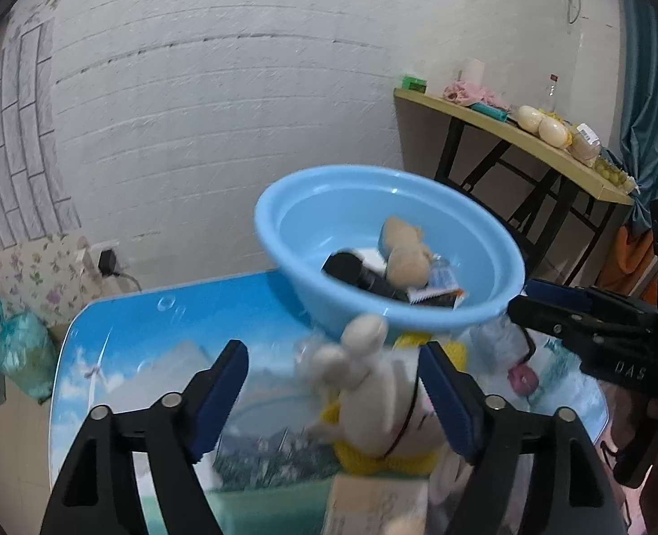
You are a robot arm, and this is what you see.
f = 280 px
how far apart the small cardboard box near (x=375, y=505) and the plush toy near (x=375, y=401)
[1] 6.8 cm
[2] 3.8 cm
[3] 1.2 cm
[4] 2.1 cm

1

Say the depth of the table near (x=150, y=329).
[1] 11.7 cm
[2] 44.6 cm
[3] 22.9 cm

3

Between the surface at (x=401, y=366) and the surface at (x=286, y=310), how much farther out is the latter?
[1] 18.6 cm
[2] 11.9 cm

2

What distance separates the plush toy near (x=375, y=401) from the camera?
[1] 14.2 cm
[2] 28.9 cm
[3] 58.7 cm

1

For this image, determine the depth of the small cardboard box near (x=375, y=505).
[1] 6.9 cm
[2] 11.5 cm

2

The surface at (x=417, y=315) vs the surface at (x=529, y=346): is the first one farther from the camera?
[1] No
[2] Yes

1

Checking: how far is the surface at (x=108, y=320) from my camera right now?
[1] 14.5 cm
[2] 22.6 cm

2

